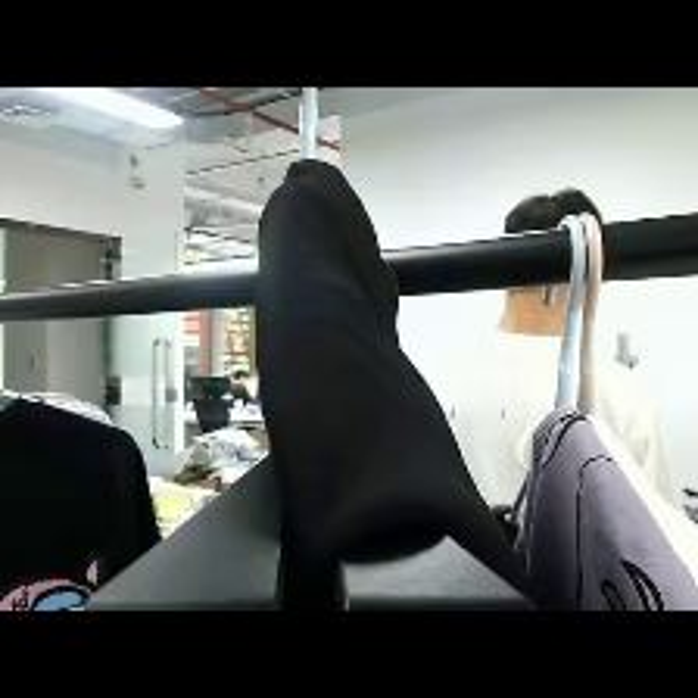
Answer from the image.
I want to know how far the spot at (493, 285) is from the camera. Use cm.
34.4 cm

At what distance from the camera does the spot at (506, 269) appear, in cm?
33.7 cm

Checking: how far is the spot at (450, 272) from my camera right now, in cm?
34.9 cm

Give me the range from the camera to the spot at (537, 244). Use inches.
13.0 in

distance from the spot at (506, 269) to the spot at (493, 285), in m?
0.010 m

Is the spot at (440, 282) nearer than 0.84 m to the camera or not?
yes

